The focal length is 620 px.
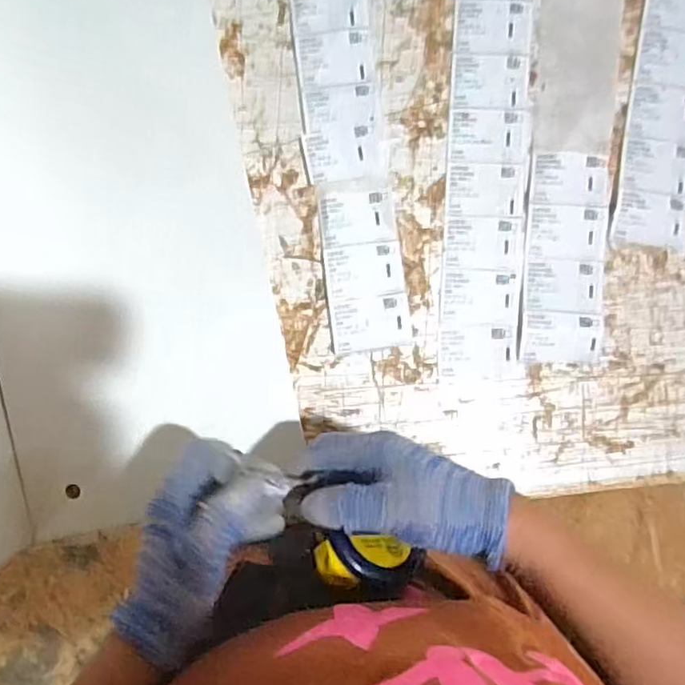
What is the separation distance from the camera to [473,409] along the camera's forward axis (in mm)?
496

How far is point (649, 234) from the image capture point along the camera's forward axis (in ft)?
1.677

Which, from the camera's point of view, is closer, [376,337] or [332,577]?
[332,577]

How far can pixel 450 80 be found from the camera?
50.5cm

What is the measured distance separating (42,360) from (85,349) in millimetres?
33

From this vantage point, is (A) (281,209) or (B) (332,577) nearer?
(B) (332,577)

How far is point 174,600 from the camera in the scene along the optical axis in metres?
0.312

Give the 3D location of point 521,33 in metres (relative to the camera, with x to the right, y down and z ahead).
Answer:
(0.135, -0.237, 0.508)

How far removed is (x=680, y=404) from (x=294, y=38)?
1.352ft

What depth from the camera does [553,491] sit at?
1.641 ft

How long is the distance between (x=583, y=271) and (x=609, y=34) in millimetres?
184

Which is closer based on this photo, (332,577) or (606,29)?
(332,577)

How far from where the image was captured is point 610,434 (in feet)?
1.651

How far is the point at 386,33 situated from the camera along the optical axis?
50.2cm

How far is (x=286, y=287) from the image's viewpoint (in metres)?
0.485

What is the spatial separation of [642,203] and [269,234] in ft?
0.937

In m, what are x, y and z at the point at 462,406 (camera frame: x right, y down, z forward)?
(0.092, 0.050, 0.495)

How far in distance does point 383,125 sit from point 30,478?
381mm

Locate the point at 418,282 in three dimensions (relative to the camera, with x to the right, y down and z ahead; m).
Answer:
(0.058, -0.046, 0.496)

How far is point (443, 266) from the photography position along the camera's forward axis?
1.633 ft

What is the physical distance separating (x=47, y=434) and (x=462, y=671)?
0.342m
